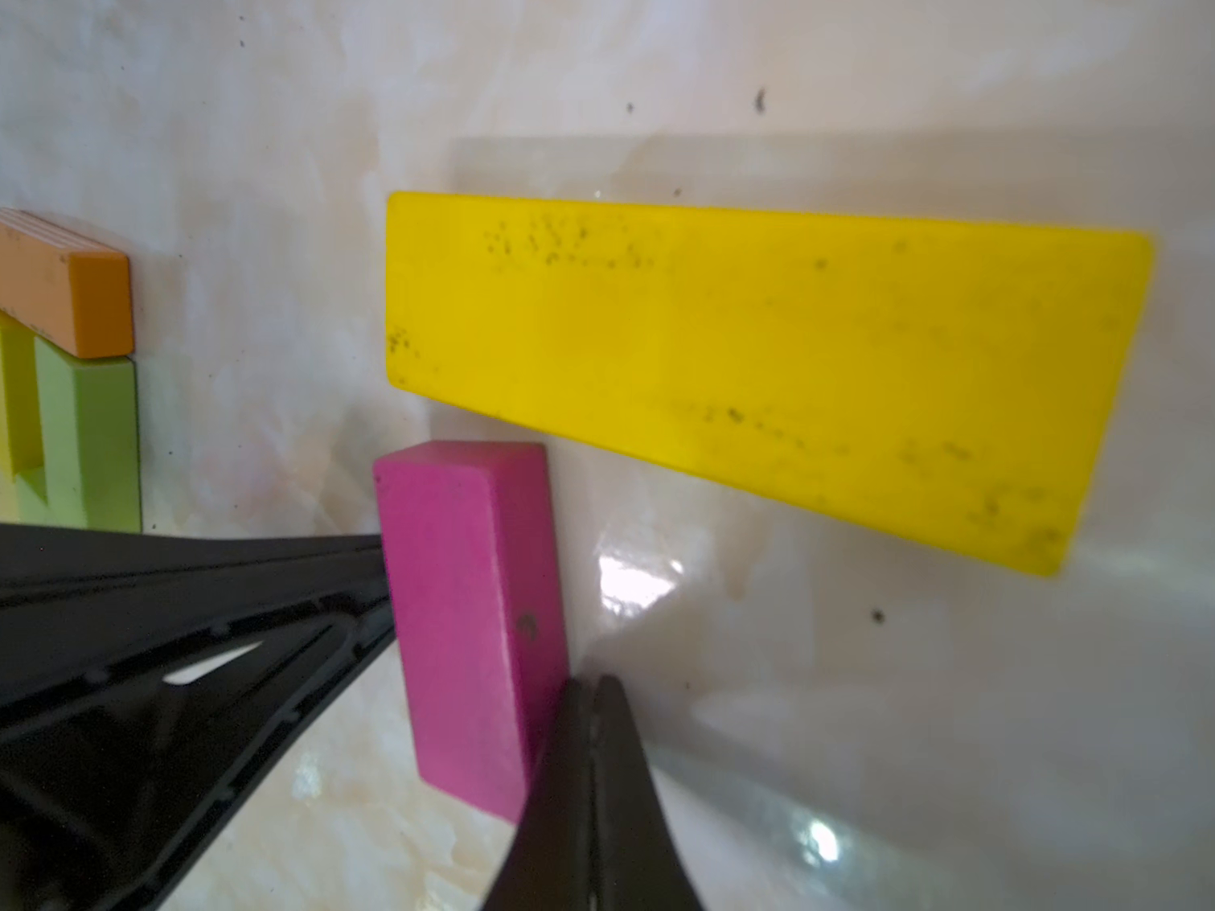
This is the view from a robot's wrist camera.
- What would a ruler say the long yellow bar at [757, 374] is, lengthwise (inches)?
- roughly 3.6 inches
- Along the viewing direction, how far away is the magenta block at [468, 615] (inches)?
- roughly 3.5 inches
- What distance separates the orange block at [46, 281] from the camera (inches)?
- roughly 6.3 inches
